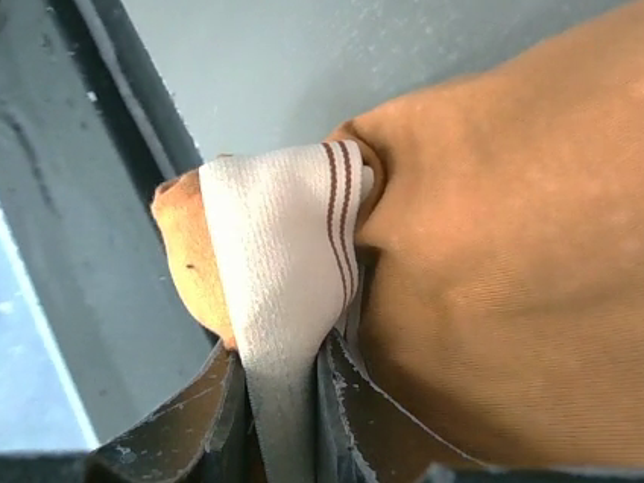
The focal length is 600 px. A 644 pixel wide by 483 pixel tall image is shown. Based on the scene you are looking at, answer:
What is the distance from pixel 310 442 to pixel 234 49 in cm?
11.4

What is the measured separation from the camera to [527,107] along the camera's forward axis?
0.102 meters

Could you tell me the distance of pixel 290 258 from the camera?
11.9cm

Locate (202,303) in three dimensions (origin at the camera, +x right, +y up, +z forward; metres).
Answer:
(-0.024, -0.013, 0.120)

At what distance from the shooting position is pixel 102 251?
0.803ft

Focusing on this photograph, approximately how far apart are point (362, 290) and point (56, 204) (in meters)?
0.184

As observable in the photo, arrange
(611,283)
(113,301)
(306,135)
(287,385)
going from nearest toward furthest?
(611,283), (287,385), (306,135), (113,301)

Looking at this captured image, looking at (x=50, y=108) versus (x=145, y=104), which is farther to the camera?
(x=50, y=108)

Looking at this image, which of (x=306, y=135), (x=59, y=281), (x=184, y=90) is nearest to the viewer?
(x=306, y=135)

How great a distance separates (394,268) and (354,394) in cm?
3.3

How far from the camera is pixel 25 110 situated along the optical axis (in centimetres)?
26.7

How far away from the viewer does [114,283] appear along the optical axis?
24.3cm

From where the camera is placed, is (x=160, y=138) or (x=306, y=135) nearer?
(x=306, y=135)

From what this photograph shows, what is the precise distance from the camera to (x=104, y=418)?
268 mm

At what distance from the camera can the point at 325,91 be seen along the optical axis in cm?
15.6

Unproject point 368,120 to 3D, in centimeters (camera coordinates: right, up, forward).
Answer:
(1.1, 2.8, 13.9)

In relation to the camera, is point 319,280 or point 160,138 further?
point 160,138

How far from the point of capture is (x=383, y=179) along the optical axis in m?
0.132

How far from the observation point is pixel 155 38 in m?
0.199

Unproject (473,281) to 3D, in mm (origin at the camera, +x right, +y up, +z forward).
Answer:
(27, -7, 109)

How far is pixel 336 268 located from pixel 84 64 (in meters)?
0.166

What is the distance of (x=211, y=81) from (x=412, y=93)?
7.8 centimetres

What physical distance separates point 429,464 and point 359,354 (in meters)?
0.064
